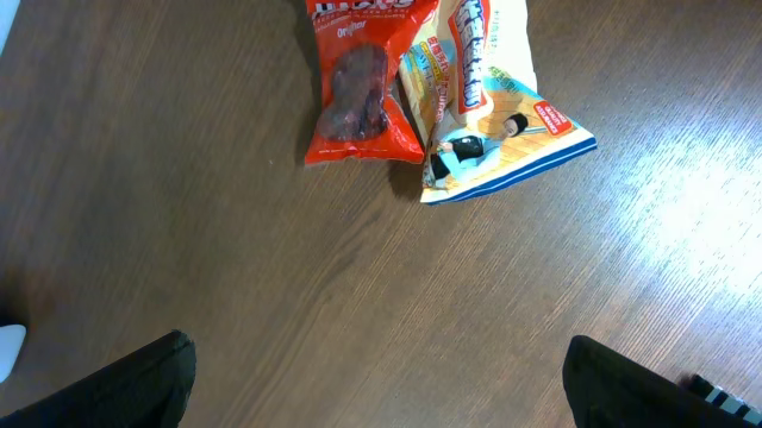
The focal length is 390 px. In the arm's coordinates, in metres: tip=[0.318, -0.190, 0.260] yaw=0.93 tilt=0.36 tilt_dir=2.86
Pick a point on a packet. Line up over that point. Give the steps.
Packet: pixel (498, 136)
Spot straight below the gripper: (417, 224)
Offset right in the picture ≈ 0.061 m
Offset up in the picture ≈ 0.075 m
Picture right, in the arm's axes = (cos(yaw), sin(yaw)) = (cos(0.93), sin(0.93)) = (0.598, 0.802)
Picture up, in the arm's axes = (-sin(yaw), cos(yaw)) = (-0.802, 0.598)
Move = offset right * picture right + offset up * picture up = 0.061 * (0.598, 0.802) + 0.075 * (-0.802, 0.598) = (-0.024, 0.094) m
Target = tip + move = (0.318, -0.190) + (-0.024, 0.094) = (0.294, -0.096) m
Length of the move = sqrt((-0.024)^2 + 0.094^2) = 0.097 m
Lined up to begin with (within 0.02 m)? 0.097 >= 0.02, so no
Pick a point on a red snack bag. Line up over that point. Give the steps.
Red snack bag: pixel (366, 30)
Spot straight below the gripper: (417, 224)
Offset right in the picture ≈ -0.038 m
Offset up in the picture ≈ 0.154 m
Picture right, in the arm's axes = (cos(yaw), sin(yaw)) = (cos(0.93), sin(0.93)) = (0.598, 0.802)
Picture up, in the arm's axes = (-sin(yaw), cos(yaw)) = (-0.802, 0.598)
Move = offset right * picture right + offset up * picture up = -0.038 * (0.598, 0.802) + 0.154 * (-0.802, 0.598) = (-0.146, 0.062) m
Target = tip + move = (0.318, -0.190) + (-0.146, 0.062) = (0.172, -0.128) m
Length of the move = sqrt((-0.146)^2 + 0.062^2) = 0.159 m
Lined up to begin with (within 0.02 m)? 0.159 >= 0.02, so no
